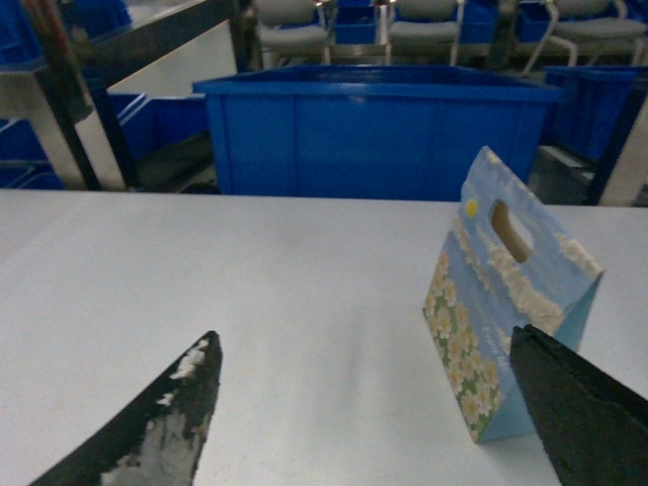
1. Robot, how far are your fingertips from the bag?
I'd put it at 161 mm.
